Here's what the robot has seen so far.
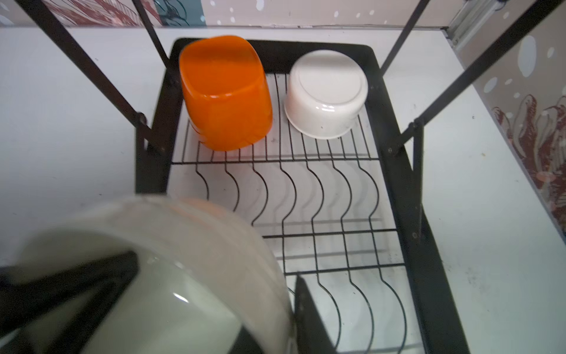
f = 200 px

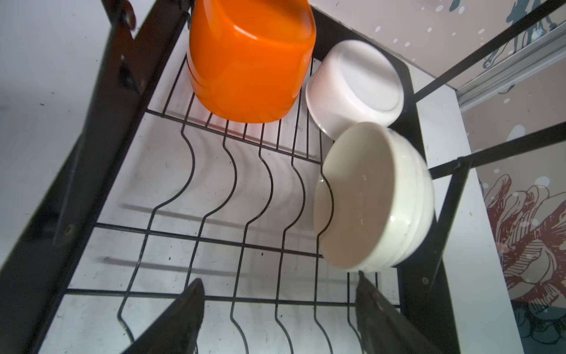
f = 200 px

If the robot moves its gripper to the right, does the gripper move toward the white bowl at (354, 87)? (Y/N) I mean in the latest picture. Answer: Y.
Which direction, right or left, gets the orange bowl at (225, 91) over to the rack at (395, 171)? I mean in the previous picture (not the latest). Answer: right
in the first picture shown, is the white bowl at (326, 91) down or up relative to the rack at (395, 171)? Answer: up
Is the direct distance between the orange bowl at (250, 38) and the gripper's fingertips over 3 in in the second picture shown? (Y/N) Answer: Y.
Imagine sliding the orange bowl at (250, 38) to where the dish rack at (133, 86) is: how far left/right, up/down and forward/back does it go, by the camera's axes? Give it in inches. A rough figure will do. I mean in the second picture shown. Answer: left by 3, then down by 1, then back by 0
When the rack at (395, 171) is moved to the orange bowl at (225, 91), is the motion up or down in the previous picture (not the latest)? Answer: up
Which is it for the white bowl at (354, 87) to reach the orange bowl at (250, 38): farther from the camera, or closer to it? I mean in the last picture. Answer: closer
